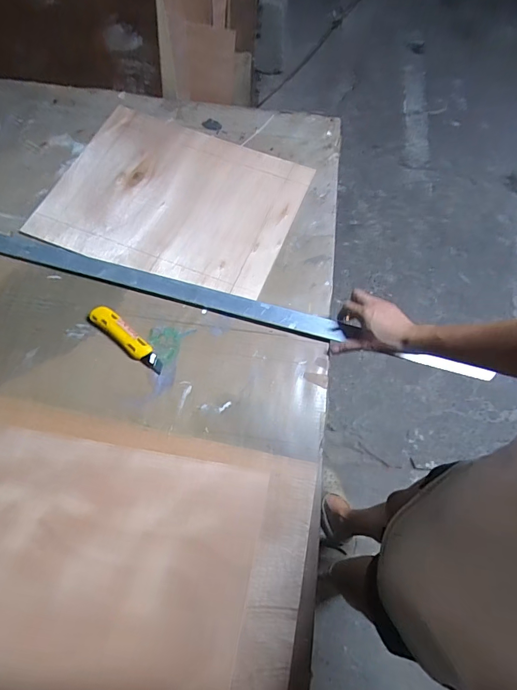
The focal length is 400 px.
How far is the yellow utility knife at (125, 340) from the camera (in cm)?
68.1
